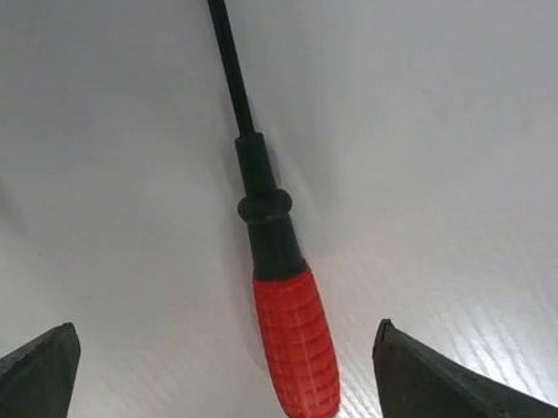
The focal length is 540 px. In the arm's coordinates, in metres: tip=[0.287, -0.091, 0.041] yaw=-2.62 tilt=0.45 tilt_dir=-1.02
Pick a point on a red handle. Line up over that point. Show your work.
Red handle: at (293, 324)
Spot straight below the gripper: (226, 282)
Gap right in the picture ≈ 0.020 m
Gap up in the picture ≈ -0.005 m
Picture right, in the arm's axes = (cos(yaw), sin(yaw)) = (cos(-2.62), sin(-2.62)) = (-0.867, -0.498)
Picture up, in the arm's axes = (-sin(yaw), cos(yaw)) = (0.498, -0.867)
Move = gap right · picture right + gap up · picture up = 0.020 · (-0.867, -0.498) + (-0.005) · (0.498, -0.867) = (-0.020, -0.006) m
Goal = tip + move = (0.287, -0.091) + (-0.020, -0.006) = (0.267, -0.097) m
Length of the move = √((-0.020)² + (-0.006)²) = 0.021 m
Already lined up (within 0.02 m)? 0.021 ≥ 0.02, so no
